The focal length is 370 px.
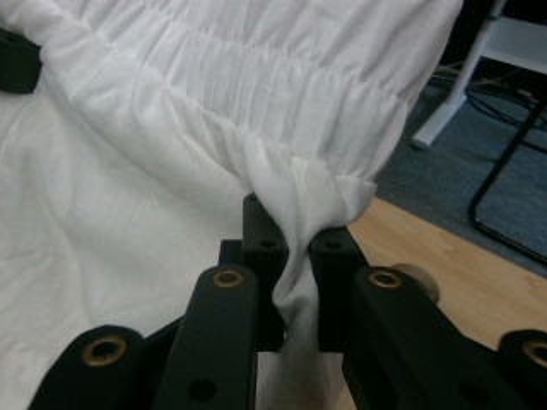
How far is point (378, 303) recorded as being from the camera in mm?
66

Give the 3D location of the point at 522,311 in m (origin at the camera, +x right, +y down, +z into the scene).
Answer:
(0.212, 0.091, 0.331)

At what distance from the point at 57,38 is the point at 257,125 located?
0.346 feet

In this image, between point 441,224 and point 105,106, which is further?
point 441,224

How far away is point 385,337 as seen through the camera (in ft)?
0.20

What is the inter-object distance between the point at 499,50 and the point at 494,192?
580 millimetres

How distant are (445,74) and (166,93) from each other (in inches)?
80.48

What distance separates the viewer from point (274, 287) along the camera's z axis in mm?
79

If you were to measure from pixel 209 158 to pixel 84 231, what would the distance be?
0.213 feet

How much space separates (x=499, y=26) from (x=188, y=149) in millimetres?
1748

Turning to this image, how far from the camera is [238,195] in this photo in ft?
0.33

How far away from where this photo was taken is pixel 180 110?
4.46 inches

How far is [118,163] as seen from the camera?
0.13m

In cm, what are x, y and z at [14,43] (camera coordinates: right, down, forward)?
(-10.5, -6.6, 14.2)

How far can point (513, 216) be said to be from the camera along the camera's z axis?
4.211 ft

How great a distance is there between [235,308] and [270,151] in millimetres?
45

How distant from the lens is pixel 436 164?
143.8 cm

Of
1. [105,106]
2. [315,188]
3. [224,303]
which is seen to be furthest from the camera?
[105,106]

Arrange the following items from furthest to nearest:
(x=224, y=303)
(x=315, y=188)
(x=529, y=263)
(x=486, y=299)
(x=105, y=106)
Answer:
(x=529, y=263) > (x=486, y=299) > (x=105, y=106) > (x=315, y=188) > (x=224, y=303)

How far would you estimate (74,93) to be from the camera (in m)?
0.14

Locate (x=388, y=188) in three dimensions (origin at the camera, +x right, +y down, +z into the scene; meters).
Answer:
(0.402, -0.057, 1.336)

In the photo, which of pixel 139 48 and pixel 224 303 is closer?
pixel 224 303

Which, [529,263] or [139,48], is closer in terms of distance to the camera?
[139,48]
